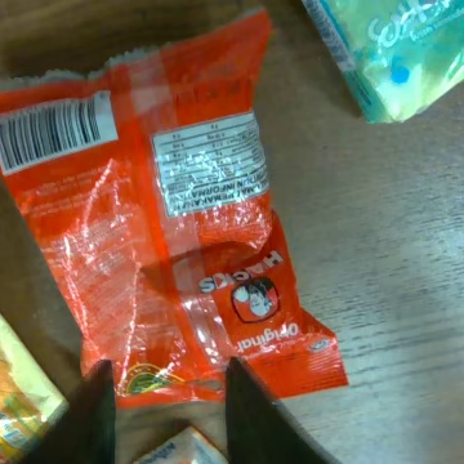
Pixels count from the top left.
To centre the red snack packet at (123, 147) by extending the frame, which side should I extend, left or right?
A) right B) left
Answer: B
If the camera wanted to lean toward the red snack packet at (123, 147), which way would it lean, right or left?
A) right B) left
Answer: B
